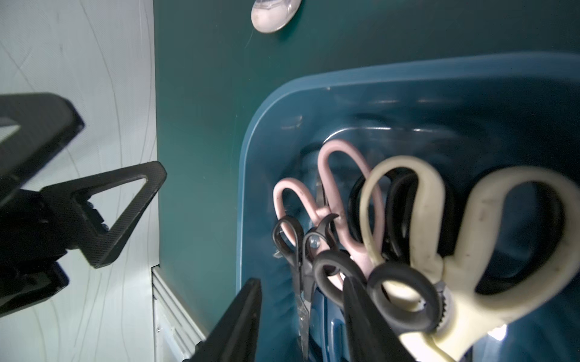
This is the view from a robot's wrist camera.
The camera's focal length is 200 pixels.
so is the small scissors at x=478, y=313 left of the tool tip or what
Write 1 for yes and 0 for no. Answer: 0
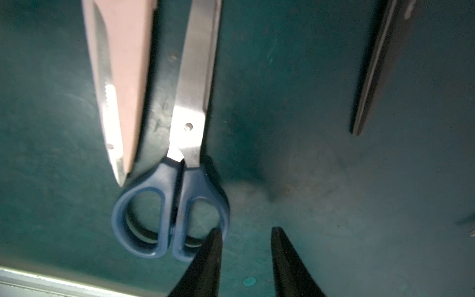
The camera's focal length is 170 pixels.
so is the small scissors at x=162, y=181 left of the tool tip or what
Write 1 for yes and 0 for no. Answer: 1
